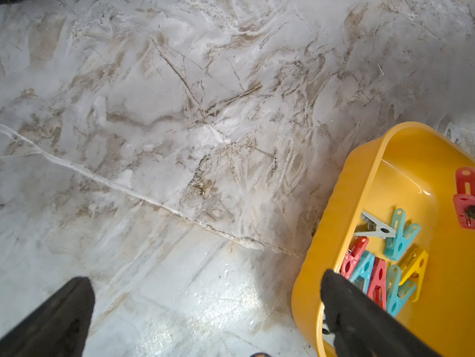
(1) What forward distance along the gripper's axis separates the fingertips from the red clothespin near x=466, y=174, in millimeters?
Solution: Approx. 131mm.
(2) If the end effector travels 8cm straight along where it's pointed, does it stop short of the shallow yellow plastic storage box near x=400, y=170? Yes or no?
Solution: Yes.
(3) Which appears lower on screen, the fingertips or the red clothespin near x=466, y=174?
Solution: The fingertips.
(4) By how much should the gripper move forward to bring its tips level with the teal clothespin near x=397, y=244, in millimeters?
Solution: Approx. 139mm.
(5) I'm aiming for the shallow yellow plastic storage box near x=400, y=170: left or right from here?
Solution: Right.
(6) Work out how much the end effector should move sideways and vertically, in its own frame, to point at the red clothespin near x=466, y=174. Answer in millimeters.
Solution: Right by 246mm; down by 35mm.
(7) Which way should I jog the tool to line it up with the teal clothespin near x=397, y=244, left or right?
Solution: Right.
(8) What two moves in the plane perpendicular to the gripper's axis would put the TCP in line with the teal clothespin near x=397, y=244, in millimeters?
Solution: Right by 220mm; down by 130mm.
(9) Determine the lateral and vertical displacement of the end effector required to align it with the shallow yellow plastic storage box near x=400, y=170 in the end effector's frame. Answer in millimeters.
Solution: Right by 243mm; down by 71mm.
